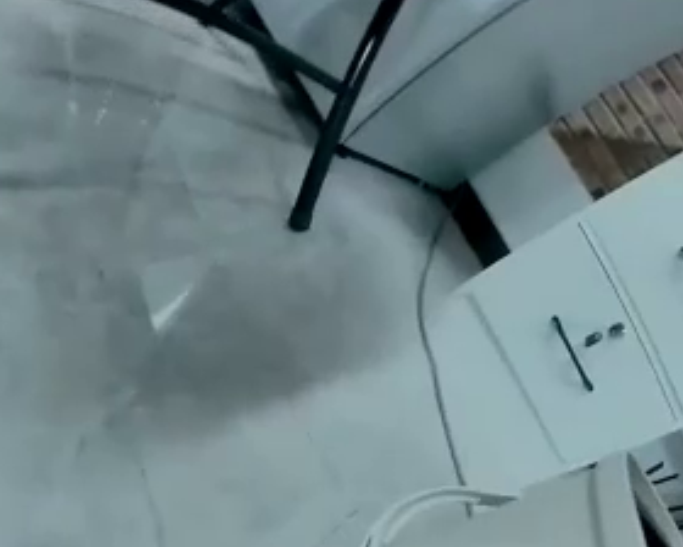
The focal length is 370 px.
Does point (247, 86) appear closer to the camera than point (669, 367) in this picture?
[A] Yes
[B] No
B
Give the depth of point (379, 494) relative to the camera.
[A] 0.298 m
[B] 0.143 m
A
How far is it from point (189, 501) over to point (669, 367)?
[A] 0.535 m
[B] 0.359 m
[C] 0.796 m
A
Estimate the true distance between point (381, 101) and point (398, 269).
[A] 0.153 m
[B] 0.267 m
B
